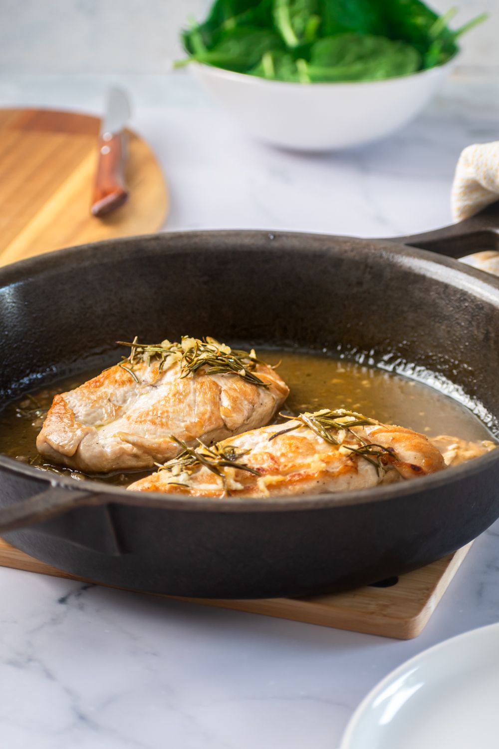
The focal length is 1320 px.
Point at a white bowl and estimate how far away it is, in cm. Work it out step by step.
Pixel: (320, 107)
Edges: (203, 87), (421, 107)
Span in pixels = √((421 − 203)² + (107 − 87)²) = 219 px
Real span ≈ 16.9 cm
Distance = focal length × real span ÷ span in pixels = 1320 × 16.9 ÷ 219 = 101.9 cm
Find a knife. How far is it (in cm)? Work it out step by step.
Pixel: (112, 155)
Edges: (104, 215), (119, 89)
Span in pixels = √((119 − 104)² + (215 − 89)²) = 127 px
Real span ≈ 9.8 cm
Distance = focal length × real span ÷ span in pixels = 1320 × 9.8 ÷ 127 = 101.9 cm
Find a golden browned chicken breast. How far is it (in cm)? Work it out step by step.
Pixel: (299, 459)
Edges: (128, 488), (431, 446)
Span in pixels = √((431 − 128)² + (488 − 446)²) = 306 px
Real span ≈ 16.2 cm
Distance = focal length × real span ÷ span in pixels = 1320 × 16.2 ÷ 306 = 69.9 cm
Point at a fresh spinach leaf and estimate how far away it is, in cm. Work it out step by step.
Pixel: (361, 59)
Edges: (310, 59), (419, 58)
Span in pixels = √((419 − 310)² + (59 − 58)²) = 109 px
Real span ≈ 8.6 cm
Distance = focal length × real span ÷ span in pixels = 1320 × 8.6 ÷ 109 = 104.1 cm
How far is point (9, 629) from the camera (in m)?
0.670
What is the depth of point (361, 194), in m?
1.048
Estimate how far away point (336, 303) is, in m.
0.839
